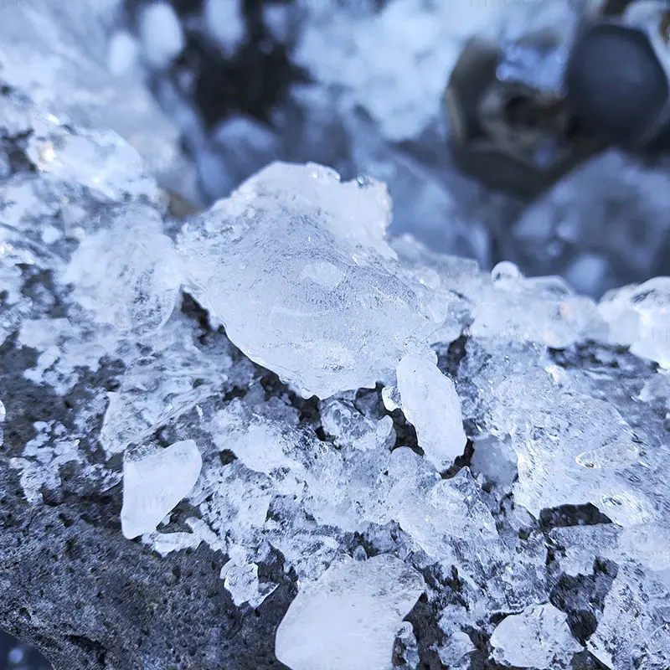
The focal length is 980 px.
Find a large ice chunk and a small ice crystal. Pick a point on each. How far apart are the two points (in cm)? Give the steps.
Large ice chunk: at (310, 279), depth ≈ 22.5 cm
Small ice crystal: at (128, 272), depth ≈ 24.1 cm
Offset in the image plane ≈ 4.5 cm
Depth offset = 24.1 - 22.5 = 1.6 cm
Total distance = √(offset in the image plane² + depth offset²) = √(4.5² + 1.6²) = 4.8 cm
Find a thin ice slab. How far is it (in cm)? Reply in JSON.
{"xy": [157, 486], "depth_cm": 21.9}
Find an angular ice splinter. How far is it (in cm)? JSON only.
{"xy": [431, 409], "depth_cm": 22.7}
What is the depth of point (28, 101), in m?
0.280
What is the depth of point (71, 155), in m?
0.265
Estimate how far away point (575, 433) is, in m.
0.227
